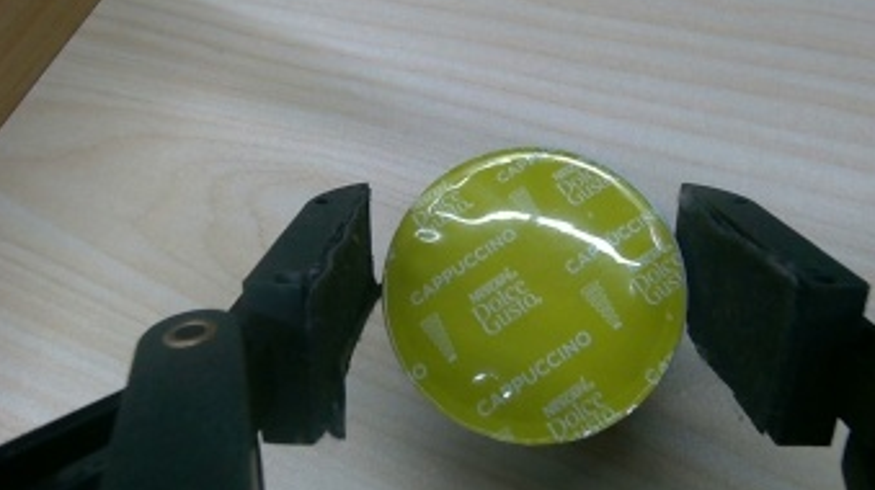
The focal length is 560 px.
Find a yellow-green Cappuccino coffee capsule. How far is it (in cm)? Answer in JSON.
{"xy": [538, 295], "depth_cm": 8.1}
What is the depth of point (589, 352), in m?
0.079
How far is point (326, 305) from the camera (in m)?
0.072
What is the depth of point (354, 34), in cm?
17.2
